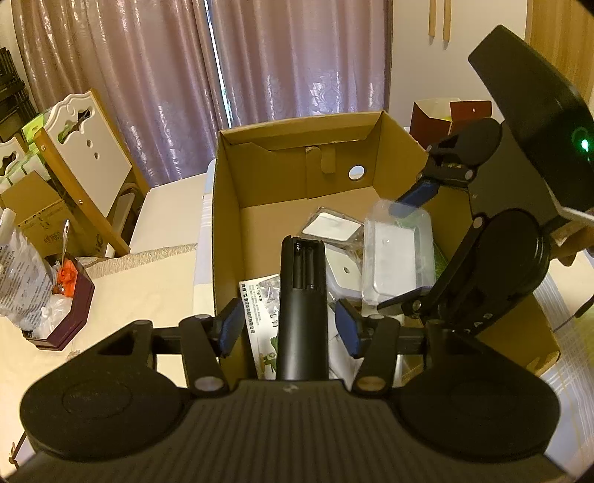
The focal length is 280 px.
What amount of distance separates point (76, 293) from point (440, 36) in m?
1.382

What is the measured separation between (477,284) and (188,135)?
1404 mm

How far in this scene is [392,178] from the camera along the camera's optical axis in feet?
1.093

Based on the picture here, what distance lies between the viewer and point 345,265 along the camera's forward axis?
270mm

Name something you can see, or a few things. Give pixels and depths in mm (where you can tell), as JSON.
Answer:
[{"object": "printed leaflet", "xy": [260, 297], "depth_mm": 234}, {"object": "clear plastic case", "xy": [397, 256]}, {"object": "purple tray", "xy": [63, 308], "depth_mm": 525}, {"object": "dark red box", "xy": [446, 115], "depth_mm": 264}, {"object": "plastic bag", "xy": [19, 268]}, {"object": "black remote control", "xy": [303, 297], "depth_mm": 210}]

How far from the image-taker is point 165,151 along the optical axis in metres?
1.275

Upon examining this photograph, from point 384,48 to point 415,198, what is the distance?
4.030ft

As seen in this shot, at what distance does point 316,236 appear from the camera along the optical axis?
0.298 m

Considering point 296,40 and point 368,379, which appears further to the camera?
point 296,40

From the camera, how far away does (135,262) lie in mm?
679

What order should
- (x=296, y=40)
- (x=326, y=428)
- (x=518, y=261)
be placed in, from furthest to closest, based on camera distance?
1. (x=296, y=40)
2. (x=518, y=261)
3. (x=326, y=428)

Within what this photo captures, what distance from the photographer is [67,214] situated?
2.051 feet

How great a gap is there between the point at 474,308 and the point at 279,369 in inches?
5.25

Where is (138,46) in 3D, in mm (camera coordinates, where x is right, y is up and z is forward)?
(-674, 841, 866)

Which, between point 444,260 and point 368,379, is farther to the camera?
point 444,260

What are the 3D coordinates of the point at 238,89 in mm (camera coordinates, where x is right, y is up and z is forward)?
(-244, 688, 1149)

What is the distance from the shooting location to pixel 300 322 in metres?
0.198

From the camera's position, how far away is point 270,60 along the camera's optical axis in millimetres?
1074
